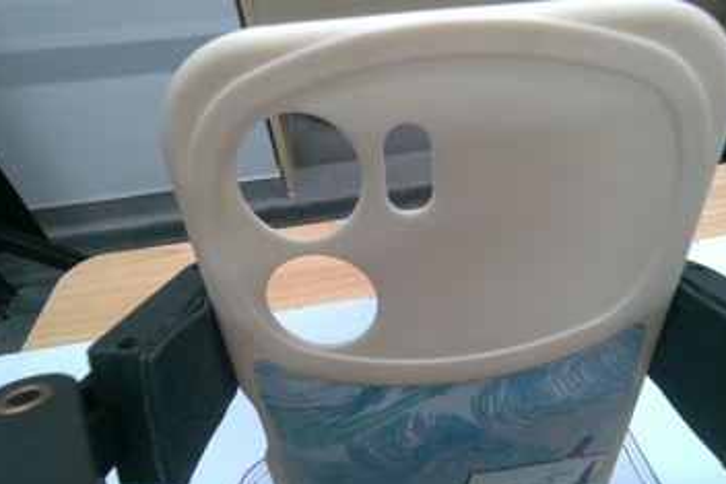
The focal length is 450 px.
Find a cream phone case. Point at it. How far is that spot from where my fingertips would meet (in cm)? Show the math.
Where the fingertips would meet: pixel (432, 276), depth ≈ 11.4 cm
Cream phone case: pixel (452, 206), depth ≈ 6.1 cm
Forward = object depth - fingertip depth = 6.1 - 11.4 = -5.3 cm
Right of the fingertips ≈ -0.2 cm
Down from the fingertips ≈ -1.3 cm
Distance = sqrt(forward^2 + right^2 + down^2) = sqrt((-5.3)^2 + (-0.2)^2 + (-1.3)^2) = 5.5 cm
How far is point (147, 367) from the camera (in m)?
0.061
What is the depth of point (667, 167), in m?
0.061
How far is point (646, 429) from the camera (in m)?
0.188
